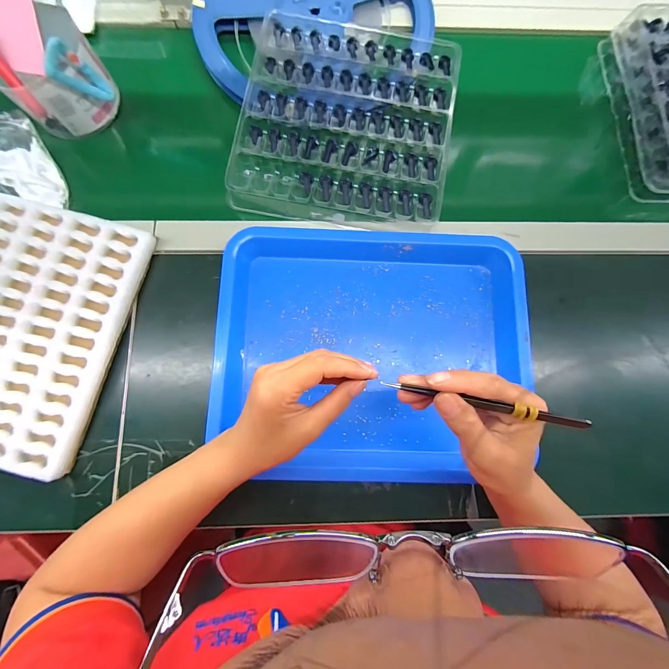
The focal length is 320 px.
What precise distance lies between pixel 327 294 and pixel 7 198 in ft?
1.25

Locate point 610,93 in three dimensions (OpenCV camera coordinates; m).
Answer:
(0.386, -0.338, 0.449)

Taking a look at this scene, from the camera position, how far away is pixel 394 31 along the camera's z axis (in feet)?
1.43

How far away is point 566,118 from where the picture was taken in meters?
0.71

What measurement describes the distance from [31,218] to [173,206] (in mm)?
458

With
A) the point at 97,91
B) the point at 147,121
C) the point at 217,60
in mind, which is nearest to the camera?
the point at 97,91

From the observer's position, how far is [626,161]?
0.42 m

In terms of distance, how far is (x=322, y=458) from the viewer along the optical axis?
0.34 metres

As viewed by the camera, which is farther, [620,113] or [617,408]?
[620,113]

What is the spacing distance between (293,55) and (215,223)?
231 mm

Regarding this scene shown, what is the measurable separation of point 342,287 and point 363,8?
0.40 meters

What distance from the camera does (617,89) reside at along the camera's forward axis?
17.49 inches

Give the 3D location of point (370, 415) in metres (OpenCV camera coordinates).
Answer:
(0.040, 0.088, 0.351)

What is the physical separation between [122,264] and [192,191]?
0.53 meters

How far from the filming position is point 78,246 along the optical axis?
1.228ft

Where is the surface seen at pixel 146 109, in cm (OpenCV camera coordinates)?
(-36.6, -43.8, 62.4)

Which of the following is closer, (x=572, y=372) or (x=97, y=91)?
(x=97, y=91)

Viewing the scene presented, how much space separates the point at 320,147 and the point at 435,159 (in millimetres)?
141

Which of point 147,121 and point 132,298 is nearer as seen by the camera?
point 132,298

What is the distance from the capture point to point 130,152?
0.46 m

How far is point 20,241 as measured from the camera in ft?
1.17

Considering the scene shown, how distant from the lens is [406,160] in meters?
0.39

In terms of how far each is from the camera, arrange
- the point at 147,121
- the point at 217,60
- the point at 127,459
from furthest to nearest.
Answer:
the point at 147,121
the point at 217,60
the point at 127,459
